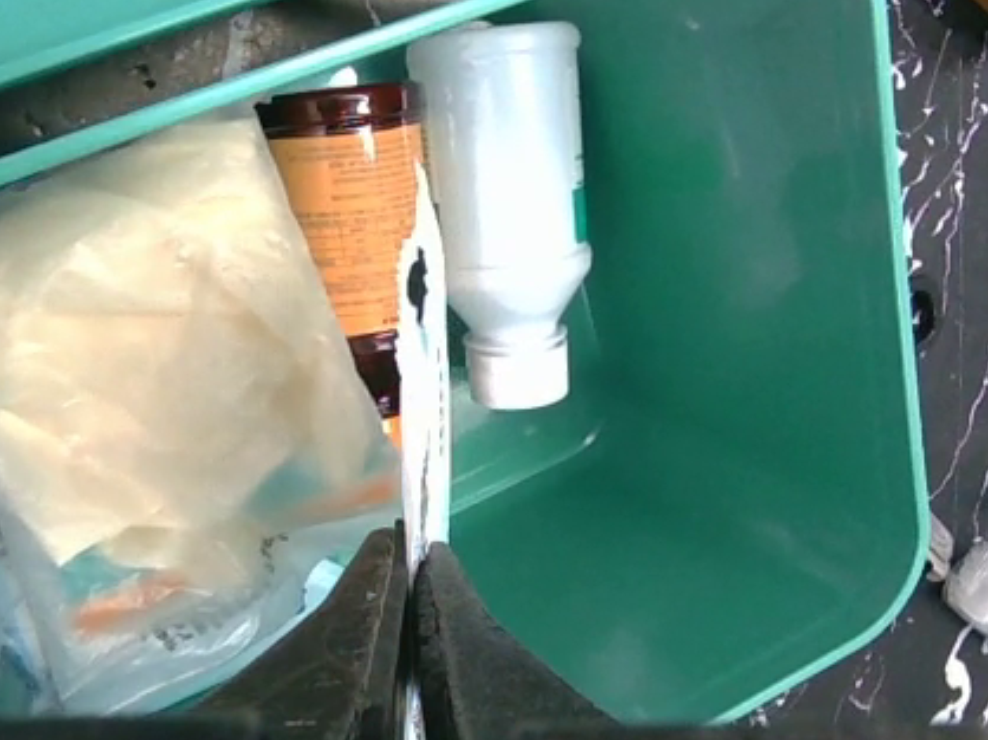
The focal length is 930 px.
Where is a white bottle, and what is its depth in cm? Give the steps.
Pixel: (499, 83)
Opposite edges: (491, 26), (512, 408)
Size in the image = sqrt((512 - 491)^2 + (408 - 26)^2) = 383 px
Physical size: about 9.8 cm
Depth = focal length * physical size / size in the image = 930 * 9.8 / 383 = 23.8 cm
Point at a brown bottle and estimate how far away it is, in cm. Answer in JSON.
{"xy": [348, 145], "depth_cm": 21.2}
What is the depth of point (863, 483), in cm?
21.4
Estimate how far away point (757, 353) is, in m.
0.231
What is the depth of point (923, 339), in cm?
35.4
